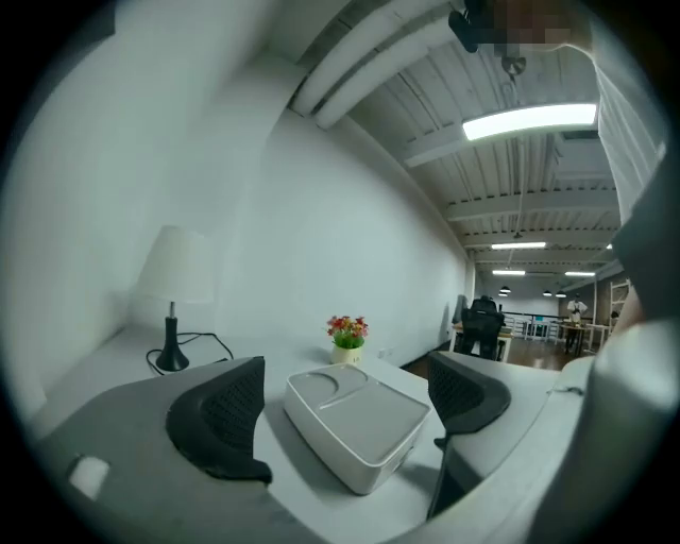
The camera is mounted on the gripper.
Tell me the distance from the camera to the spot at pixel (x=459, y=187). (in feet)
Approximately 7.1 ft
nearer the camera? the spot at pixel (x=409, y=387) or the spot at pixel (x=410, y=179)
The spot at pixel (x=409, y=387)
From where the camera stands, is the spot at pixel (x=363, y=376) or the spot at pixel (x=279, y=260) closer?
The spot at pixel (x=363, y=376)
